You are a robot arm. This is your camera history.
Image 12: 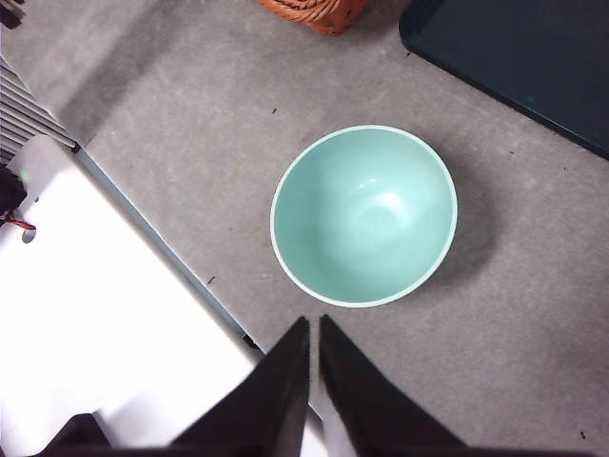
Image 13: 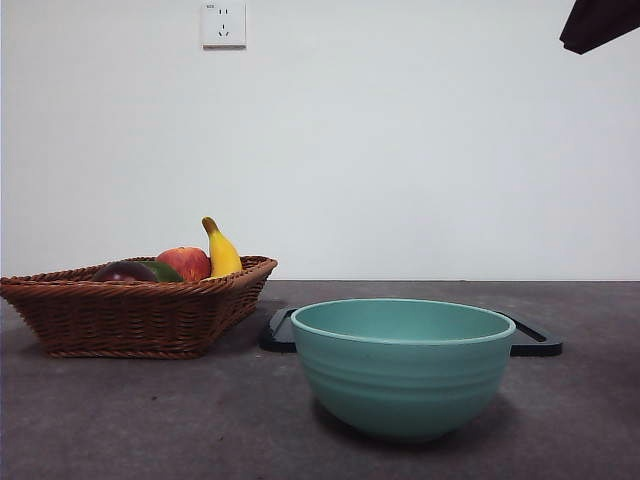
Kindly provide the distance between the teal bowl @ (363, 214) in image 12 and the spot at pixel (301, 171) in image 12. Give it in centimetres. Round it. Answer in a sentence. The estimated distance from the spot at pixel (301, 171) in image 12 to the teal bowl @ (363, 214) in image 12 is 6cm.
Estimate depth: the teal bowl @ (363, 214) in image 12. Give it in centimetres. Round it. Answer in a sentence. By my estimate, the teal bowl @ (363, 214) in image 12 is 32cm from the camera.
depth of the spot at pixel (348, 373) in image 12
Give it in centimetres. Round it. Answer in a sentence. The spot at pixel (348, 373) in image 12 is at a depth of 9cm.
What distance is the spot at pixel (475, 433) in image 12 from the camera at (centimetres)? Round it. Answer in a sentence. The spot at pixel (475, 433) in image 12 sits 26cm from the camera.
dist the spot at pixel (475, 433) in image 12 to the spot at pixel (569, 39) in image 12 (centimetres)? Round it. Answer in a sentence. The actual distance between the spot at pixel (475, 433) in image 12 and the spot at pixel (569, 39) in image 12 is close to 28cm.
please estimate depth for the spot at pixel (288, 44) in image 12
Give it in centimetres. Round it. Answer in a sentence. The z-distance from the camera to the spot at pixel (288, 44) in image 12 is 39cm.
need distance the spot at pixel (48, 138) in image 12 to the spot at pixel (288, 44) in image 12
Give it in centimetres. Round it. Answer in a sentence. The Euclidean distance from the spot at pixel (48, 138) in image 12 to the spot at pixel (288, 44) in image 12 measures 28cm.
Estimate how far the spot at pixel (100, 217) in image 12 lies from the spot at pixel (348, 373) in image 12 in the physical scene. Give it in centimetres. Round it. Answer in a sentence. The direct distance between the spot at pixel (348, 373) in image 12 and the spot at pixel (100, 217) in image 12 works out to 39cm.
